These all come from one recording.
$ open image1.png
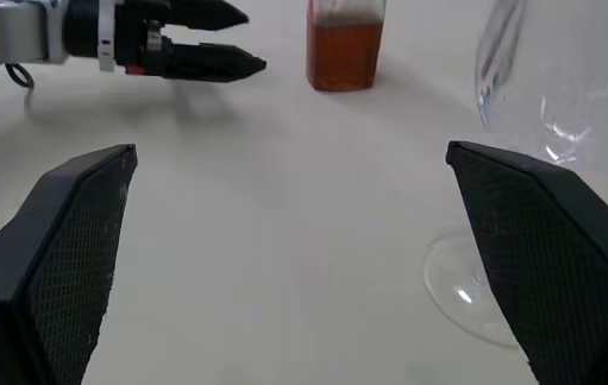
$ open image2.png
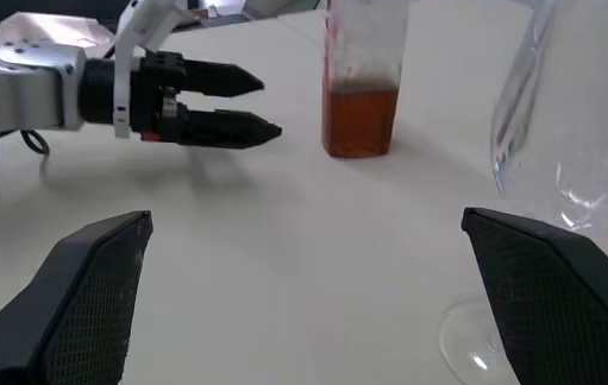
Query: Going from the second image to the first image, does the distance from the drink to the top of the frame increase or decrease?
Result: Decrease
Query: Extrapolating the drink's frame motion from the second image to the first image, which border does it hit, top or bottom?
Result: Top
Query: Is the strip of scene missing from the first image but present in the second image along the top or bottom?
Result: Top
